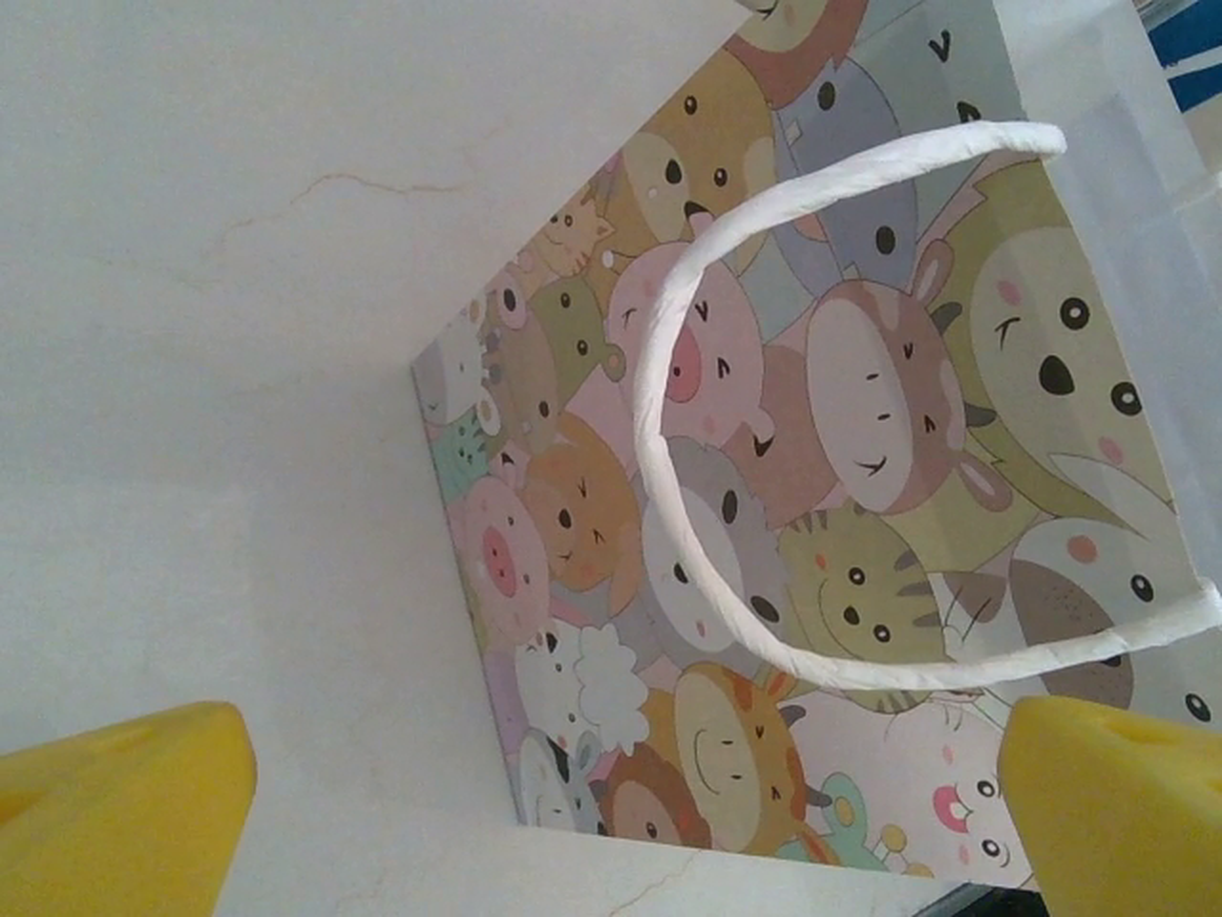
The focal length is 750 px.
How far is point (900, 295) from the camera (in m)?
0.16
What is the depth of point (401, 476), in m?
0.33
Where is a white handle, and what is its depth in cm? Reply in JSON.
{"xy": [919, 153], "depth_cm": 10.5}
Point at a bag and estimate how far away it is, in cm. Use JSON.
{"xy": [909, 449], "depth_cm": 16.8}
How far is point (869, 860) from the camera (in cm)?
19.1
